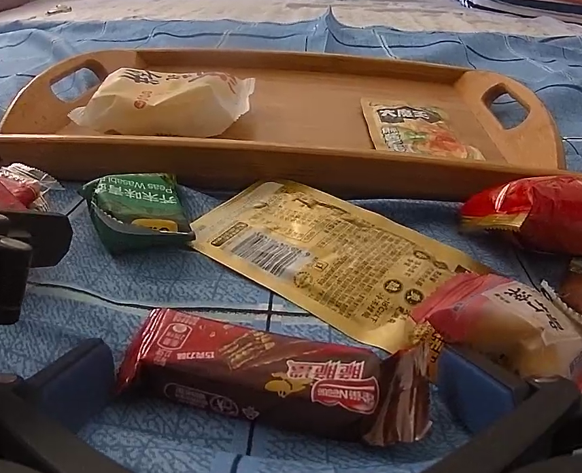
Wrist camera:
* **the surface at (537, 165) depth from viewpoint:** 26.6cm
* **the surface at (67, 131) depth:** 31.8cm
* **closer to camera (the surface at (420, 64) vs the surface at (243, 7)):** the surface at (420, 64)
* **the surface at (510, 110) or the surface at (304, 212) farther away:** the surface at (510, 110)
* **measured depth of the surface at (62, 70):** 35.3cm
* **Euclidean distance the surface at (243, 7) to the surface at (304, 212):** 92.5cm
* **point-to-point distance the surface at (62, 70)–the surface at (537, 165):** 34.4cm
